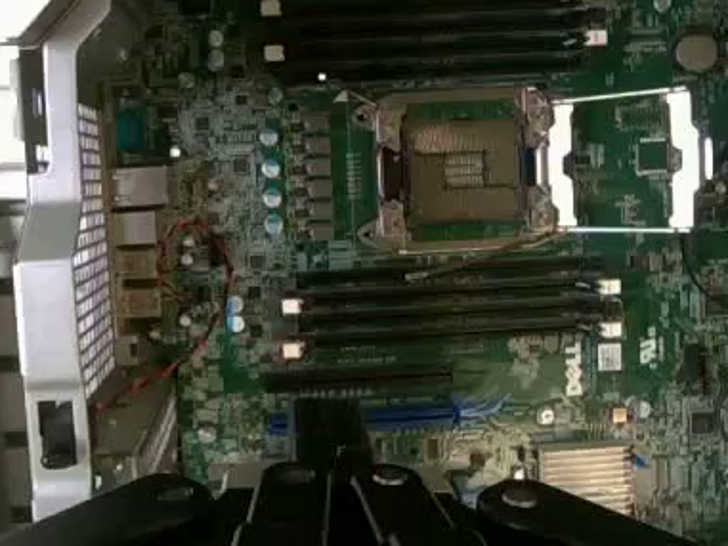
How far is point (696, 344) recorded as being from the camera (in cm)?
38.3

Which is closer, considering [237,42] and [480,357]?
[237,42]

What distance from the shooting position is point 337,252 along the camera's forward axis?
0.358 metres

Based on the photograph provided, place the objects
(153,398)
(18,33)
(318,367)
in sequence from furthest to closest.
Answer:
(318,367)
(153,398)
(18,33)

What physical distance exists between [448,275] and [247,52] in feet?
0.463

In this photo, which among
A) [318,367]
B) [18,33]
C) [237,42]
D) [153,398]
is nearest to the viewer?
[18,33]

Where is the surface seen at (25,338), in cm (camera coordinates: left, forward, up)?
(9.3, 19.9, -1.8)

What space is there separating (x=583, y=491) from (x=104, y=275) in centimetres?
24.8

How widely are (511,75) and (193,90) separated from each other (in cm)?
14.9

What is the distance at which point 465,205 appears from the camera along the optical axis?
14.22 inches

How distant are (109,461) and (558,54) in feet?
0.864

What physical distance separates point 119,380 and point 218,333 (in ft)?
0.196

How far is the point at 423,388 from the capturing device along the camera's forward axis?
1.214ft

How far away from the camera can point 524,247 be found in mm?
366

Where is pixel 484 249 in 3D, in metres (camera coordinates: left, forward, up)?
(-0.056, 0.365, 0.012)

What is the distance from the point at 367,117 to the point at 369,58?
2.8 cm

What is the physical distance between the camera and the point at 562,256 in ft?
1.209

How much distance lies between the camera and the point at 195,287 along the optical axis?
350mm

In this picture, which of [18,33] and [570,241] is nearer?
[18,33]

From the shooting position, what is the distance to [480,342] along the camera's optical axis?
0.371 m

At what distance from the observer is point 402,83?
0.353 meters

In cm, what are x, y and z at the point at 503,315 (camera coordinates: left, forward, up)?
(-6.5, 36.9, -2.0)

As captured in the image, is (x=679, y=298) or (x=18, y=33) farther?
(x=679, y=298)
